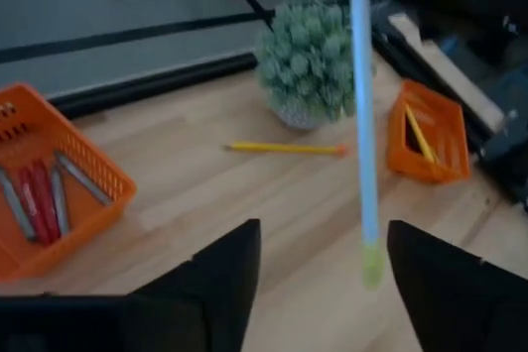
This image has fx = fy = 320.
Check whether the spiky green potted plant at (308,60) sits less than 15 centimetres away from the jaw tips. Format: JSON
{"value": false}
